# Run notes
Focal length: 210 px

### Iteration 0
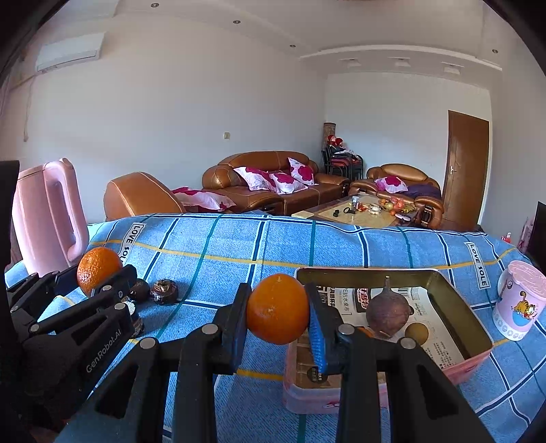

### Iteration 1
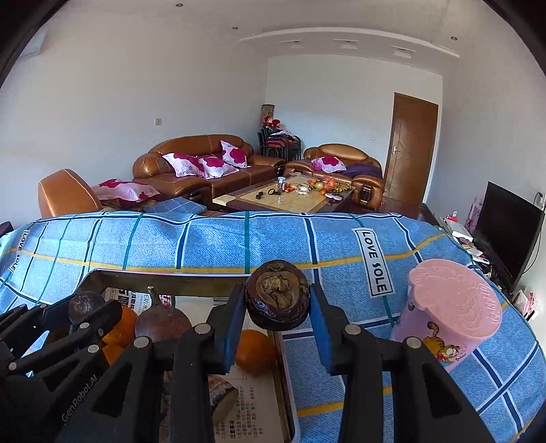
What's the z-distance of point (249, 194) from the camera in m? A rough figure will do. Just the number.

1.6

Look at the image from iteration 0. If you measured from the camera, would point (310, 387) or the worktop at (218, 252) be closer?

point (310, 387)

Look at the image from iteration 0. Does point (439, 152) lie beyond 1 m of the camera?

yes

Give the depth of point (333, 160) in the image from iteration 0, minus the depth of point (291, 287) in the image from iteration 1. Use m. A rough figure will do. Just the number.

3.5

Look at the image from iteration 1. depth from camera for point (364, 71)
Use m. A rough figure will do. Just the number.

2.8

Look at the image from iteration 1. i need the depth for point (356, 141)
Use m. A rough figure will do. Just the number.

3.5

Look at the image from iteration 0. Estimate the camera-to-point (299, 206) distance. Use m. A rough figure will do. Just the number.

2.3

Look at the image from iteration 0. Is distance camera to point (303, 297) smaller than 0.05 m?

no

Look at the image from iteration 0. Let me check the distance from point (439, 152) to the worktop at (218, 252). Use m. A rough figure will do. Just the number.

4.2

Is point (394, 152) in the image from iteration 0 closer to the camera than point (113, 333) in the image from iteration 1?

no

